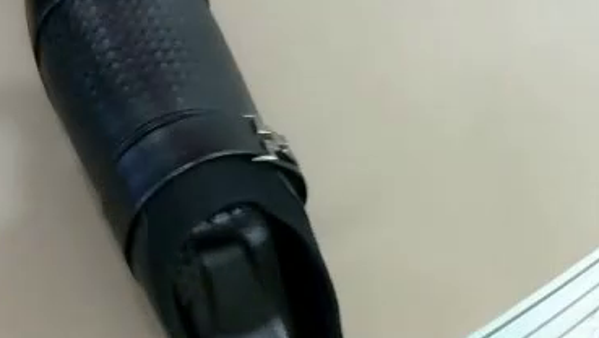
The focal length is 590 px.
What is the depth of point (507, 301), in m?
0.395
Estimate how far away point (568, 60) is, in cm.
40.1
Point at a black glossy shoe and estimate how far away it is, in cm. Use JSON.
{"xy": [200, 186], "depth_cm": 19.9}
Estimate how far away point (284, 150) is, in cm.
23.1
